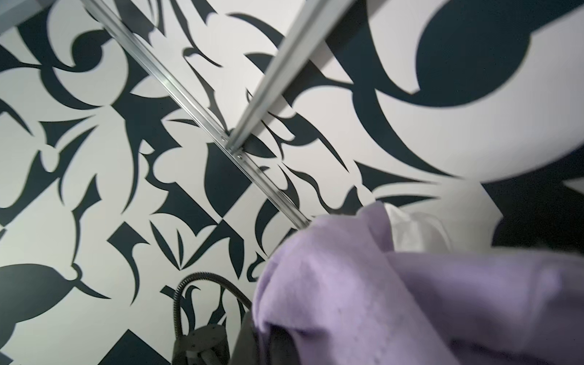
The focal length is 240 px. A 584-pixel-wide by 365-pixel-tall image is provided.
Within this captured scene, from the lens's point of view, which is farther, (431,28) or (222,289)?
(222,289)

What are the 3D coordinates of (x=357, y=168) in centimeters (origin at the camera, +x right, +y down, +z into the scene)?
(9.9, -2.0, 39.4)

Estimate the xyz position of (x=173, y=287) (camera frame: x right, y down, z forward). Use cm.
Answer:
(-29.9, 24.8, 58.2)

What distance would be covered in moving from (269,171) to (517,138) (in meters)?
0.481

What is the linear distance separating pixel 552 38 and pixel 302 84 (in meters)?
0.221

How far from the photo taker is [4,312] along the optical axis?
44.2 cm

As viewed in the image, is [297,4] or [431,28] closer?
[431,28]

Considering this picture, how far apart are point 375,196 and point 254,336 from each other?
37.0 cm

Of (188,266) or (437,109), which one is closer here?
(437,109)

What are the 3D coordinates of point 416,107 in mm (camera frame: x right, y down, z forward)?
(122, -70, 259)

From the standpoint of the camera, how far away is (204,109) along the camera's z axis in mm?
614

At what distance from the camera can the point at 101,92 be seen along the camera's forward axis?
55.1 centimetres

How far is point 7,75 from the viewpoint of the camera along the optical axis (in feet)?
1.567

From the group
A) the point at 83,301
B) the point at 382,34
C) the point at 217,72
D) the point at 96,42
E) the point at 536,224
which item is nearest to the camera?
the point at 382,34

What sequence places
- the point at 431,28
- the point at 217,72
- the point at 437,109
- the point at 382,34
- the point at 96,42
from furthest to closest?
1. the point at 96,42
2. the point at 217,72
3. the point at 437,109
4. the point at 382,34
5. the point at 431,28

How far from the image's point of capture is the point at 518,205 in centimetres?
26.8

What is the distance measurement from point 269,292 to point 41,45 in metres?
0.800

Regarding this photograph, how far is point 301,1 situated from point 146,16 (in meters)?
0.395

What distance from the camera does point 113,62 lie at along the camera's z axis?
568 mm

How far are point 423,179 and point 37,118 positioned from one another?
0.773 m

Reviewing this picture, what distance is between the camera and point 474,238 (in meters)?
0.337

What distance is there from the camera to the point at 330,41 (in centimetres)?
25.9

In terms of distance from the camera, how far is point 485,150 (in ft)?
0.815
